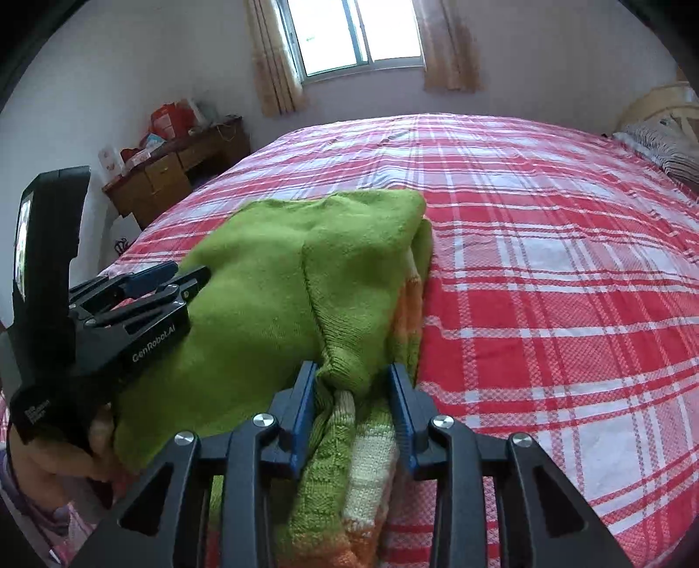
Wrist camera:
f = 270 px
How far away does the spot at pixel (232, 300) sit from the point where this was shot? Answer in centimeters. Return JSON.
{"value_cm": 13.5}

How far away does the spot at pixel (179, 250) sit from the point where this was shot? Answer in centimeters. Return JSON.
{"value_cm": 27.7}

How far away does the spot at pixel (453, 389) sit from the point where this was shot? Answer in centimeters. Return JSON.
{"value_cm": 11.5}

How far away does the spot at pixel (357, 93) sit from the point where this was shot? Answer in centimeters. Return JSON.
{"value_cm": 144.2}

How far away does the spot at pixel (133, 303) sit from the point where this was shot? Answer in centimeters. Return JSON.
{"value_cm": 12.4}

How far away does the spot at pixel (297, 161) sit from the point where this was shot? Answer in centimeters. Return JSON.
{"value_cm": 47.4}

